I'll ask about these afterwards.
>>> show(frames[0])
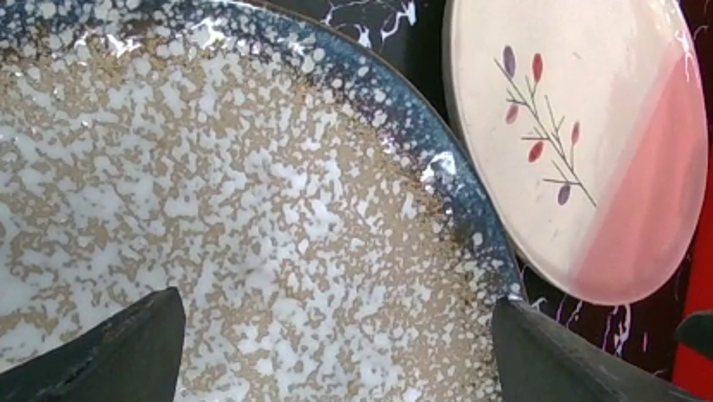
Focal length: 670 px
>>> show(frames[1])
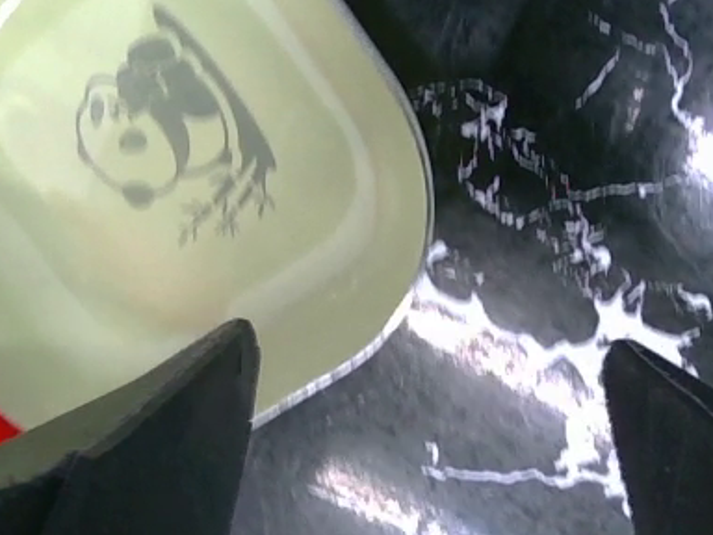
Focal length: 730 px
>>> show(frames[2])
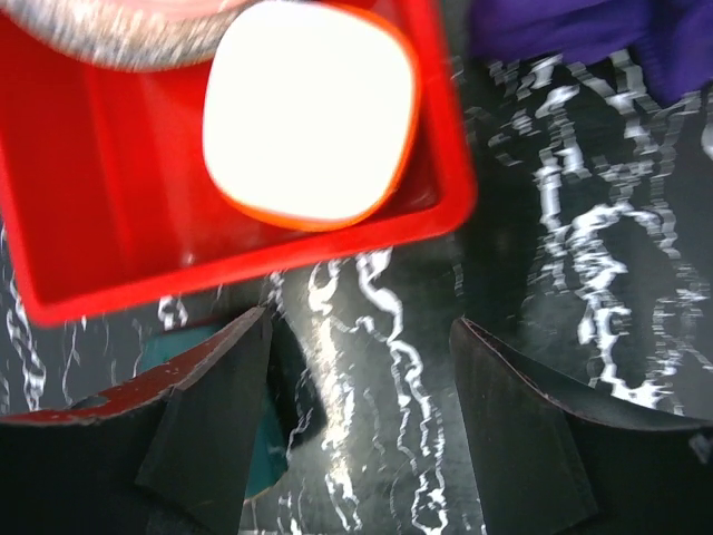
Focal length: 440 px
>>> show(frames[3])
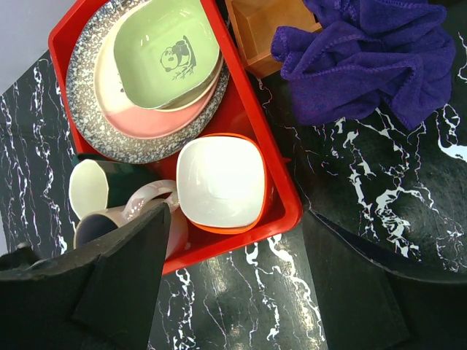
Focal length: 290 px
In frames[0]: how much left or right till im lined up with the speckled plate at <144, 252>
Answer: For the speckled plate at <144, 252>: 60 mm to the left.
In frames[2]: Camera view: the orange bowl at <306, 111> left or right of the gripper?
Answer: Left!
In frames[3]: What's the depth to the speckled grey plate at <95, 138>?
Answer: I'd estimate 432 mm.
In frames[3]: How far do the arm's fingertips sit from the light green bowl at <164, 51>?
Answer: 335 mm.
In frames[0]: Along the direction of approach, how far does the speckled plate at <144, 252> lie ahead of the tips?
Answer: Looks like 40 mm.
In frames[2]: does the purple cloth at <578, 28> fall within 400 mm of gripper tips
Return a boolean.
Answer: true
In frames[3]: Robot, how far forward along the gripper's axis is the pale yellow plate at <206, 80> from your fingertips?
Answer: Approximately 232 mm.
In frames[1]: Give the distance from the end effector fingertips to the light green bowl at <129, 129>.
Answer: Close to 112 mm.
